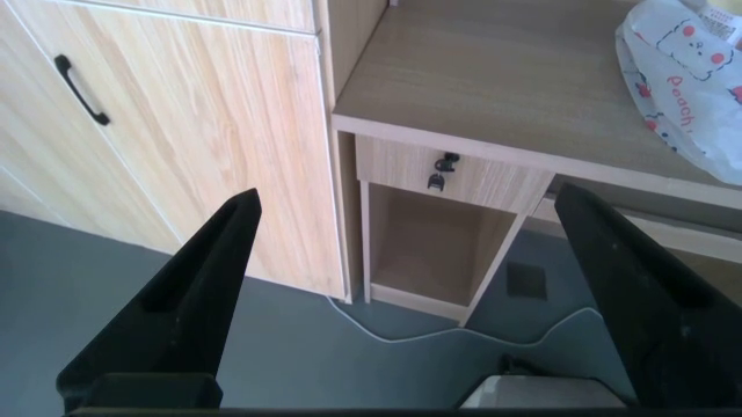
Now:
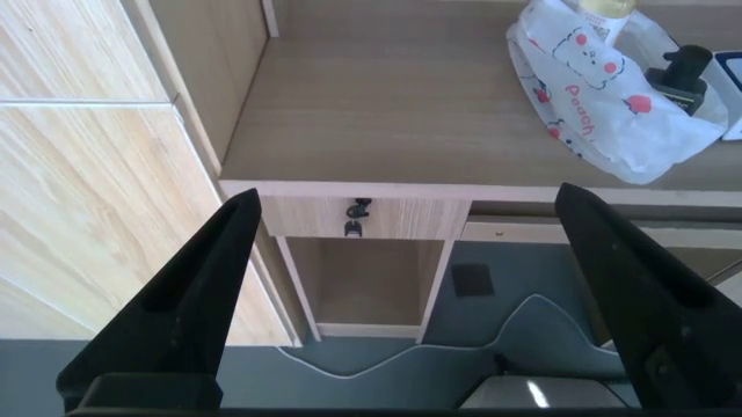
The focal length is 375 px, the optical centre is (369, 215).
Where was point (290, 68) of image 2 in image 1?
[405, 33]
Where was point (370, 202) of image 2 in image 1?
[458, 159]
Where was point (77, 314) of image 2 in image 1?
[174, 224]
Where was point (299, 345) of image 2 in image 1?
[349, 302]
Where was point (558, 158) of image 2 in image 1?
[651, 148]
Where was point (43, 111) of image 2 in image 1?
[214, 29]
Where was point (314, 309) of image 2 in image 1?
[372, 268]
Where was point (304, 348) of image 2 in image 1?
[352, 305]
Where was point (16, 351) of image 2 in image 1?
[115, 252]
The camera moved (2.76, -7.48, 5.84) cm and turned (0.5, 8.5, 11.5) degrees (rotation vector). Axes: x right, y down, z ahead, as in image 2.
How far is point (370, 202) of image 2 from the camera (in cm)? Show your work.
In image 1: (458, 159)
Lens distortion: small
Without the rotation = (458, 159) rotated by (-0.5, -8.5, -11.5) degrees = (389, 153)
Parallax in y = 153 - 202 = -49 px
Pixels from centre = 153 - 215 = -62 px
Depth = (focal length * move down - pixels from centre * move ahead) / parallax = (375 * (-7.48) - (-62) * 5.84) / (-49) = (-2805 - (-362.08)) / (-49) = -2442.92 / (-49) = 49.9 cm
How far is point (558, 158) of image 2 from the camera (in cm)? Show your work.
In image 1: (651, 148)
Lens distortion: small
Without the rotation = (651, 148) rotated by (-0.5, -8.5, -11.5) degrees = (556, 112)
Parallax in y = 112 - 158 = -46 px
Pixels from centre = 112 - 215 = -103 px
Depth = (focal length * move down - pixels from centre * move ahead) / parallax = (375 * (-7.48) - (-103) * 5.84) / (-46) = (-2805 - (-601.52)) / (-46) = -2203.48 / (-46) = 47.9 cm
